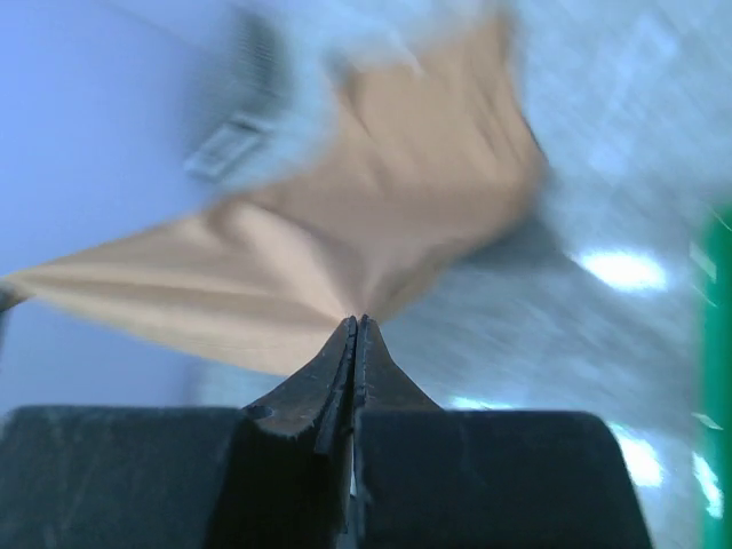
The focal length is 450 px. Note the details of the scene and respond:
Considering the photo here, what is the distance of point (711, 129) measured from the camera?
321mm

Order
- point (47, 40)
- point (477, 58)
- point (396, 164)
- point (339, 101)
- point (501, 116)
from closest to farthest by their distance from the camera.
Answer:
1. point (501, 116)
2. point (477, 58)
3. point (396, 164)
4. point (339, 101)
5. point (47, 40)

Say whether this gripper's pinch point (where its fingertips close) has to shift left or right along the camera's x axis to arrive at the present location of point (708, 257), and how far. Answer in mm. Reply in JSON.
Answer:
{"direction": "right", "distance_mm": 228}

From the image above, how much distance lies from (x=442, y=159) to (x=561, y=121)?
12.9 centimetres

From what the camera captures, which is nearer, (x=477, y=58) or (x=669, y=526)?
(x=669, y=526)

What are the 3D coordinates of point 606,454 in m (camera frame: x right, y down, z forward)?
(0.016, 0.013, 0.032)

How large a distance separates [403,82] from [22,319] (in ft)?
2.194

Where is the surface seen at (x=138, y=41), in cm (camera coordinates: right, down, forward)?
(-43.5, -42.4, 81.8)

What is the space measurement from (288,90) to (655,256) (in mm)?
606

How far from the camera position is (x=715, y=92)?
322 millimetres

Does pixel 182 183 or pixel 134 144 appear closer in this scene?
pixel 134 144

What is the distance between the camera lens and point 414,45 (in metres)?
0.547

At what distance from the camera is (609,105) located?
0.374 meters

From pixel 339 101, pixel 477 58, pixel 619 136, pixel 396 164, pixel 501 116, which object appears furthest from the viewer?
pixel 339 101

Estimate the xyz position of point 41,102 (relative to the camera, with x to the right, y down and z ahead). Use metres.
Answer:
(-0.534, -0.272, 0.712)

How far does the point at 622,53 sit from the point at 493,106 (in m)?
0.121

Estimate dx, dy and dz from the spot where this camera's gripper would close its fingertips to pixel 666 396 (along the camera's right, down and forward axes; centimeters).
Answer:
(21.5, 7.1, 17.1)

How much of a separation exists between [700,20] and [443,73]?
0.243 m

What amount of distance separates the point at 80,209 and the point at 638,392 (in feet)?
2.715

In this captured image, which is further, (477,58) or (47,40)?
(47,40)

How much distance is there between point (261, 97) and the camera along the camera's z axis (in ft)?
2.367

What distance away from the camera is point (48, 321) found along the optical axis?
709 millimetres

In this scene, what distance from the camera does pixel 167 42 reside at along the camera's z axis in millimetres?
856

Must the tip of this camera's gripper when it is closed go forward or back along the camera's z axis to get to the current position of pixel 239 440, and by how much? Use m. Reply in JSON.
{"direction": "back", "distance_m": 0.114}

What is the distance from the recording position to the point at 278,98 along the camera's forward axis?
73.0cm

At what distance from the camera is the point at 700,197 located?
12.61 inches

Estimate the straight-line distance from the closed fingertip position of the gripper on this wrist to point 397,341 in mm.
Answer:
364
